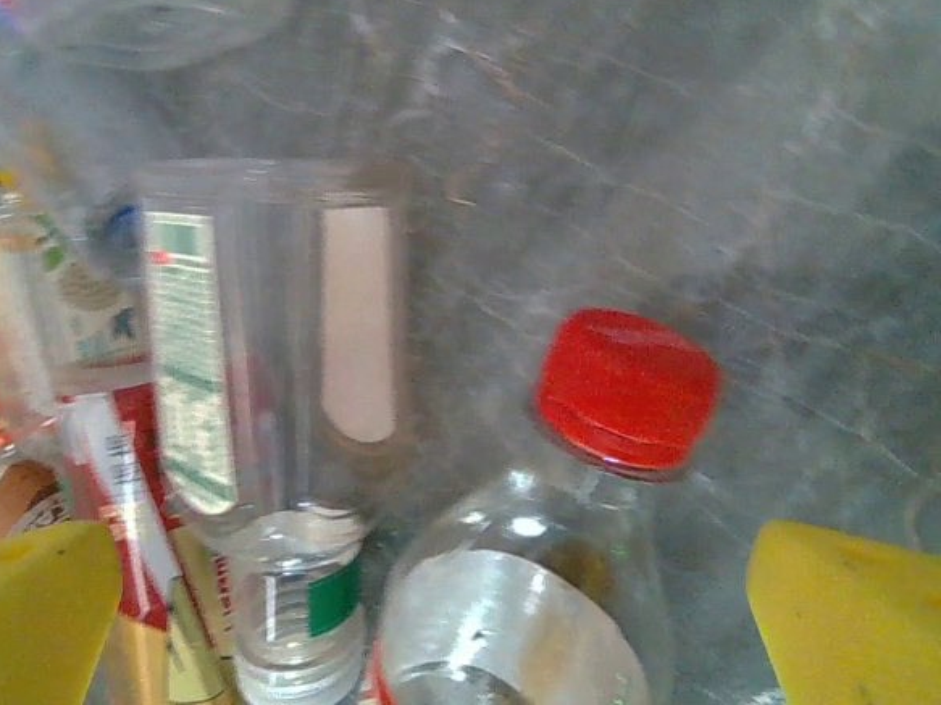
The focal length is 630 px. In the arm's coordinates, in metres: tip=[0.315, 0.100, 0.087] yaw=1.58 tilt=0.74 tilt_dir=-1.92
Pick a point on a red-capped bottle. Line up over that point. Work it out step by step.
Red-capped bottle: pixel (627, 391)
Where the gripper would land: (635, 412)
Gap right in the image ~ 0.015 m
Gap up in the image ~ 0.020 m
Image right, in the arm's axes = (cos(yaw), sin(yaw)) = (cos(1.58), sin(1.58)) = (-0.009, 1.000)
Image up, in the arm's axes = (-sin(yaw), cos(yaw)) = (-1.000, -0.009)
Move = gap right * image right + gap up * image up = 0.015 * (-0.009, 1.000) + 0.020 * (-1.000, -0.009) = (-0.020, 0.015) m
New position = tip + move = (0.315, 0.100) + (-0.020, 0.015) = (0.295, 0.115) m
Distance to move = sqrt((-0.020)**2 + 0.015**2) = 0.025 m
Already lined up (within 0.02 m)? 0.025 >= 0.02, so no
